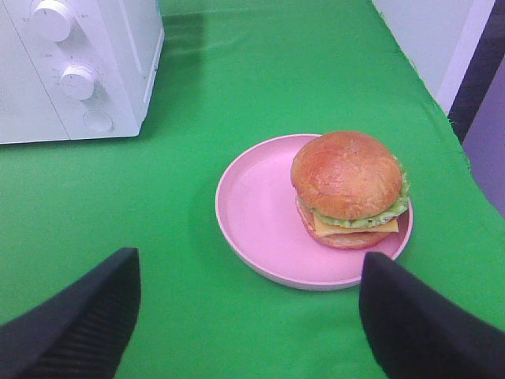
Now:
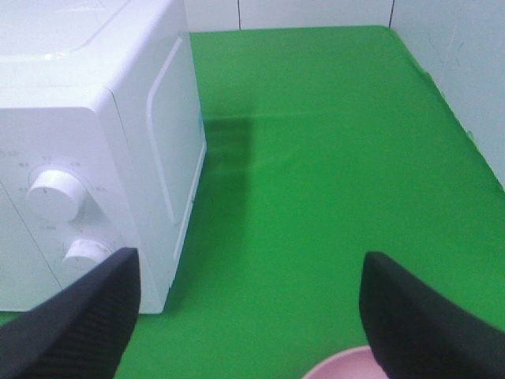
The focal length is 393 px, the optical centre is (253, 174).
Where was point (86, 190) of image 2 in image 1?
[74, 17]
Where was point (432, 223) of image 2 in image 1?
[345, 76]
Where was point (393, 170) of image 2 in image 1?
[319, 45]
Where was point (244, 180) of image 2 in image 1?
[198, 57]
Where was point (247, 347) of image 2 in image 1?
[204, 153]
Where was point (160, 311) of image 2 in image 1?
[137, 135]
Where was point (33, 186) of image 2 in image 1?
[36, 9]
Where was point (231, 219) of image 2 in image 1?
[189, 83]
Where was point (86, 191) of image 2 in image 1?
[74, 17]
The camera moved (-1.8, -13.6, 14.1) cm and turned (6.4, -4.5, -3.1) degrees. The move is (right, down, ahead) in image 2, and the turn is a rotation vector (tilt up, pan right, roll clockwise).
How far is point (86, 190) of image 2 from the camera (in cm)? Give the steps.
Match in image 1: (74, 17)
Lens distortion: small
With the camera's turn undone = (74, 17) rotated by (-6.4, 4.5, 3.1) degrees = (123, 62)
Disparity in y = 62 - 190 = -128 px
Pixels from centre = 62 - 174 = -112 px
Depth = (focal length · move down - pixels from centre · move ahead) / disparity = (393 · (-13.6) - (-112) · 14.1) / (-128) = (-5344.8 - (-1579.2)) / (-128) = -3765.6 / (-128) = 29.4 cm
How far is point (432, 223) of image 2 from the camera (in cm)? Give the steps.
Match in image 1: (345, 76)
Lens distortion: small
With the camera's turn undone = (345, 76) rotated by (-6.4, 4.5, 3.1) degrees = (380, 126)
Disparity in y = 126 - 223 = -97 px
Pixels from centre = 126 - 174 = -48 px
Depth = (focal length · move down - pixels from centre · move ahead) / disparity = (393 · (-13.6) - (-48) · 14.1) / (-97) = (-5344.8 - (-676.8)) / (-97) = -4668 / (-97) = 48.1 cm
